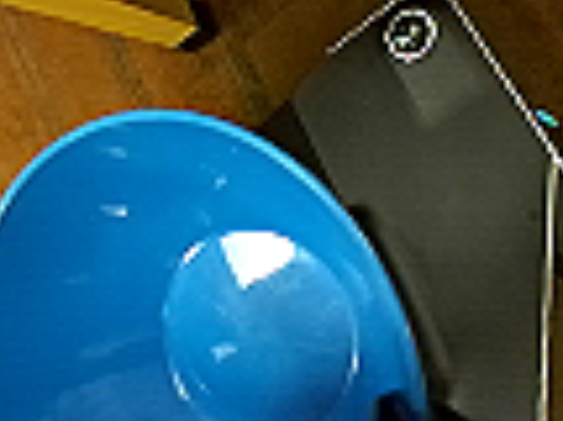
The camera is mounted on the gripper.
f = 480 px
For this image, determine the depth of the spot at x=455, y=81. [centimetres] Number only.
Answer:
48.0
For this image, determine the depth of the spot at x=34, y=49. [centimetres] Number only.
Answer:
132.9
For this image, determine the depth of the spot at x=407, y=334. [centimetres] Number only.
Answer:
12.9
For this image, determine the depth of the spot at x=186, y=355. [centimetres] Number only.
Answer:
20.4
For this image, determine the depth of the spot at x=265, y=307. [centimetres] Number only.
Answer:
19.1
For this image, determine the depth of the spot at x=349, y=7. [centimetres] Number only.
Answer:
83.3
